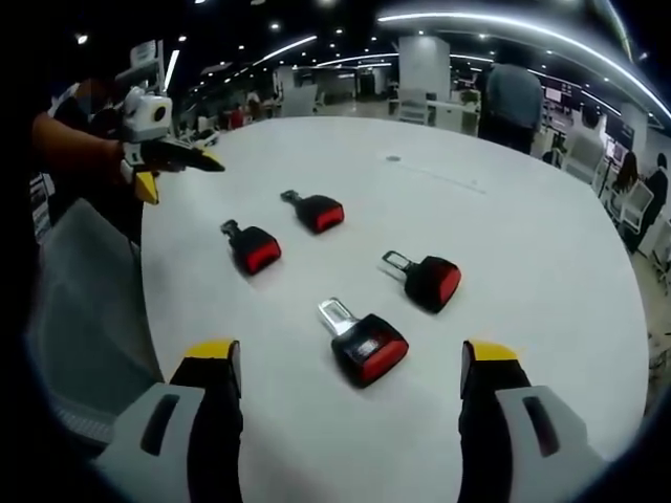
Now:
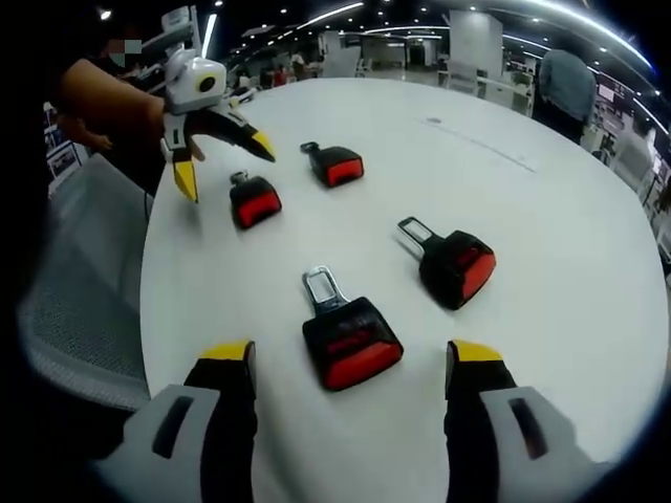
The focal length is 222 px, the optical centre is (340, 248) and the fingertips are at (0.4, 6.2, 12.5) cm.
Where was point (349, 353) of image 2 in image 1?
[370, 354]
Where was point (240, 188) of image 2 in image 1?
[240, 238]
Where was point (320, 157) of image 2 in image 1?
[304, 206]
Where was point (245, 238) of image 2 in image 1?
[255, 282]
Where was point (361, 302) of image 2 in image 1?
[371, 317]
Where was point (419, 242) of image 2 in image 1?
[401, 269]
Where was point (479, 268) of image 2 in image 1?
[450, 281]
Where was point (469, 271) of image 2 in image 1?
[442, 284]
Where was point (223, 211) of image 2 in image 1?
[225, 259]
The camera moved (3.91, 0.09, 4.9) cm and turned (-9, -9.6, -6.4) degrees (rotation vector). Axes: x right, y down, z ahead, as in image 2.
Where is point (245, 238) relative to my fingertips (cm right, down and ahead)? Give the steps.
Same point in image 1: (255, 282)
Lens distortion: small
Corrected for the turn = (255, 282) rotated by (9, 9.6, 6.4) degrees = (295, 239)
Disparity in x = 295 - 245 = 50 px
Pixels from centre = 295 - 340 = -45 px
Depth = (focal length · move right - pixels from centre · move ahead) / disparity = (222 · 3.91 - (-45) · 4.9) / 50 = (868.02 - (-220.5)) / 50 = 1088.52 / 50 = 21.8 cm
Right of the camera ≈ -10.0 cm
Down from the camera ≈ -1.0 cm
From the fingertips = (right, down, depth) - fingertips = (-10.0, -1.0, 21.8) - (0.4, 6.2, 12.5) = (-10.4, -7.2, 9.3) cm
Between the fingers? no
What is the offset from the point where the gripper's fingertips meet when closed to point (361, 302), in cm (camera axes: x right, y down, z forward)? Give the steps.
Same point in image 1: (371, 317)
Lens distortion: small
Corrected for the turn = (371, 317) rotated by (9, 9.6, 6.4) degrees = (402, 287)
Disparity in x = 402 - 361 = 41 px
Pixels from centre = 402 - 340 = 62 px
Depth = (focal length · move right - pixels from centre · move ahead) / disparity = (222 · 3.91 - 62 · 4.9) / 41 = (868.02 - 303.8) / 41 = 564.22 / 41 = 13.8 cm
Right of the camera = (x - centre x) · depth / focal length = (361 - 340) · 13.8 / 222 = 1.3 cm
Down from the camera = (y - centre y) · depth / focal length = (302 - 248) · 13.8 / 222 = 3.4 cm
From the fingertips = (right, down, depth) - fingertips = (1.3, 3.4, 13.8) - (0.4, 6.2, 12.5) = (0.9, -2.8, 1.3) cm
Between the fingers? no
